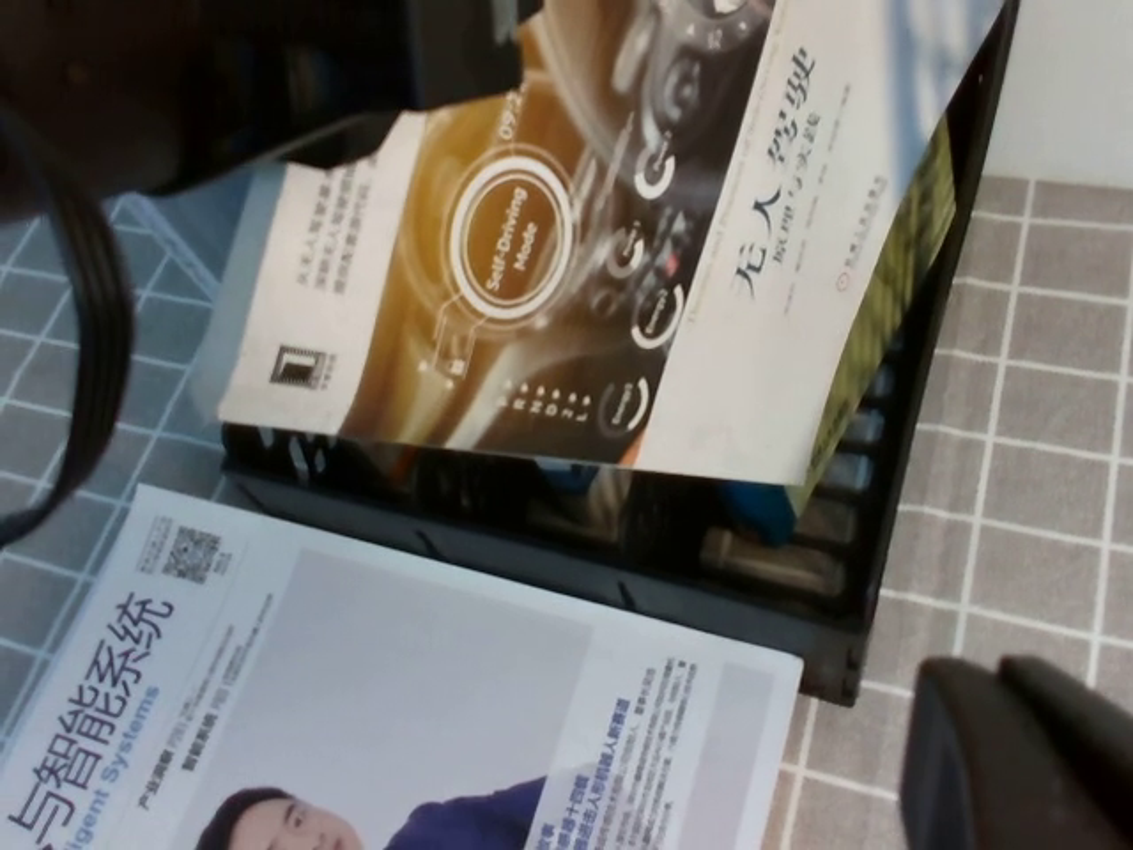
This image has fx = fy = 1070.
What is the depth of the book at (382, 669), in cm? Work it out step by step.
True size ≈ 30.0 cm
Edges: (52, 669), (801, 669)
Size in the image = 801 - 52 = 749 px
Depth = focal length * true size / size in the image = 1070 * 30.0 / 749 = 42.9 cm
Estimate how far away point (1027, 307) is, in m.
0.489
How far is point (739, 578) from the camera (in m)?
0.450
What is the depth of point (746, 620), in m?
0.370
